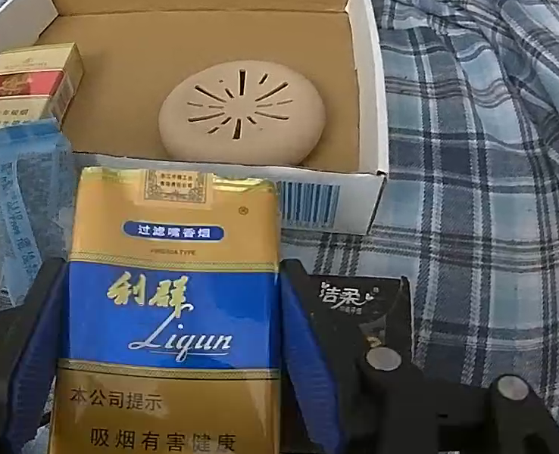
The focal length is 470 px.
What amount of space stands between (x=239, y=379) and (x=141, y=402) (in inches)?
0.89

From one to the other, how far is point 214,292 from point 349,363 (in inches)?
1.54

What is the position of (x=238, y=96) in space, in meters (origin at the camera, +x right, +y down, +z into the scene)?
(-0.020, -0.066, 0.229)

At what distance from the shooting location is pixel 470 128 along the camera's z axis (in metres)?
0.23

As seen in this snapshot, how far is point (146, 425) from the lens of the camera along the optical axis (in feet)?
0.31

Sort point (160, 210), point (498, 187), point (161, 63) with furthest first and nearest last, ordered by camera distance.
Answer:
1. point (161, 63)
2. point (498, 187)
3. point (160, 210)

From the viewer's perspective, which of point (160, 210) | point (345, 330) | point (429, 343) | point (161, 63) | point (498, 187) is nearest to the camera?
point (345, 330)

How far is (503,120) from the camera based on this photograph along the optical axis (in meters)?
0.24

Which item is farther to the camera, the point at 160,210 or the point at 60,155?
the point at 60,155

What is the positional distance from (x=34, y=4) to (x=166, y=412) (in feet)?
1.03

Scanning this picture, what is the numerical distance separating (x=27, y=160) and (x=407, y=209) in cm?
16.0

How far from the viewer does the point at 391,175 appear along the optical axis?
0.719ft

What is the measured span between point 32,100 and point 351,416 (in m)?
0.23

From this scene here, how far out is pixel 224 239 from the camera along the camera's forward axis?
0.12m

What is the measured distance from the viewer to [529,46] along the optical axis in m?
0.22

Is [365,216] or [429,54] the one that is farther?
[429,54]

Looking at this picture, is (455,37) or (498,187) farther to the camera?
(455,37)

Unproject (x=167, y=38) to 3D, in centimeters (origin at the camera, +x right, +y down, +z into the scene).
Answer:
(-7.1, -12.4, 28.4)

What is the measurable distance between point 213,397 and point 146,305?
1.06 inches

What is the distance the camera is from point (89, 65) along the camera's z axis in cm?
27.2

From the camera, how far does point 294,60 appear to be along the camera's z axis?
0.879 feet

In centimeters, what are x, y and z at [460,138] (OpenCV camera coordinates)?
(9.8, -4.2, 23.1)

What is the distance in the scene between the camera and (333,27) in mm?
287
